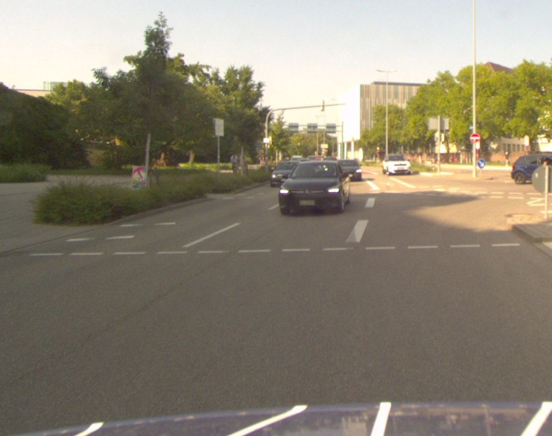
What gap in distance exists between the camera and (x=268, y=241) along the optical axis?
33.0ft

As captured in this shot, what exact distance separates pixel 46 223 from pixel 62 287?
6.25m

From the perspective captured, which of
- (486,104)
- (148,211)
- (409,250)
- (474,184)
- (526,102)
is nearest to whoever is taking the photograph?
(409,250)

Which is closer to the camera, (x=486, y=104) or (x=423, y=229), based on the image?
(x=423, y=229)

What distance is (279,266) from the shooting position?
7746 mm

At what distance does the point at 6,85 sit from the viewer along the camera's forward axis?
121ft

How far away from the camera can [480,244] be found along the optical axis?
8.12 m

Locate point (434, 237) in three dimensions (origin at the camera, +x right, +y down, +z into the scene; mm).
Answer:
(3217, 398, 9242)

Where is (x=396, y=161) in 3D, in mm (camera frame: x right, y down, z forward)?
(9894, -4480, 37189)

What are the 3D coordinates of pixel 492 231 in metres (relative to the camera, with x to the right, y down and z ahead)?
(4.57, 0.32, 9.42)

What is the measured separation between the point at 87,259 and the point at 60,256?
798 millimetres

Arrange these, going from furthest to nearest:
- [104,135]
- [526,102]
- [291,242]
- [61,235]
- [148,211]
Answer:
[526,102] → [104,135] → [148,211] → [61,235] → [291,242]

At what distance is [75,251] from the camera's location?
10.3 meters

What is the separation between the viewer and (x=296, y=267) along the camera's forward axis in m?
7.62

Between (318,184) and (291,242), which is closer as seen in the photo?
(291,242)

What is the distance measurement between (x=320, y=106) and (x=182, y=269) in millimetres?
30131

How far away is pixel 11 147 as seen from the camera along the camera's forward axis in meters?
36.3

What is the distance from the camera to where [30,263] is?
9388 millimetres

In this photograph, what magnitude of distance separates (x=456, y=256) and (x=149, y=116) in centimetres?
1113

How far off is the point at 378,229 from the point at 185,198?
29.2ft

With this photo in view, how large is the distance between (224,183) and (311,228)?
1166 cm

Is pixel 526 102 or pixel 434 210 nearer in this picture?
pixel 434 210

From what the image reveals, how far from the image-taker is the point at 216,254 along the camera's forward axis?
9.06m
